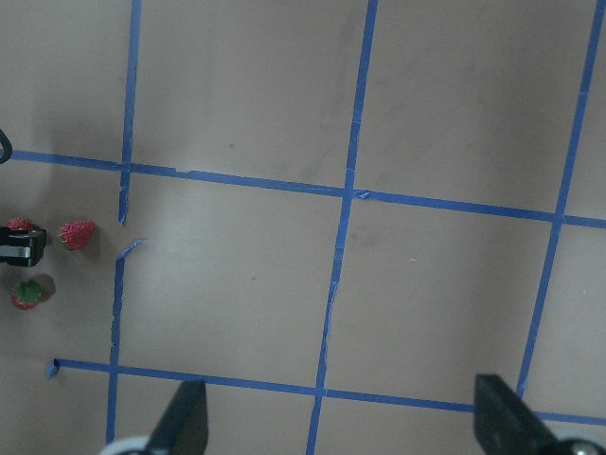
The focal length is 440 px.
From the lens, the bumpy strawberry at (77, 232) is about 18 inches away.
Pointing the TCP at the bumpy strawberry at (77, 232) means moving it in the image up.
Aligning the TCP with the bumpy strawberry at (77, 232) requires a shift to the left.
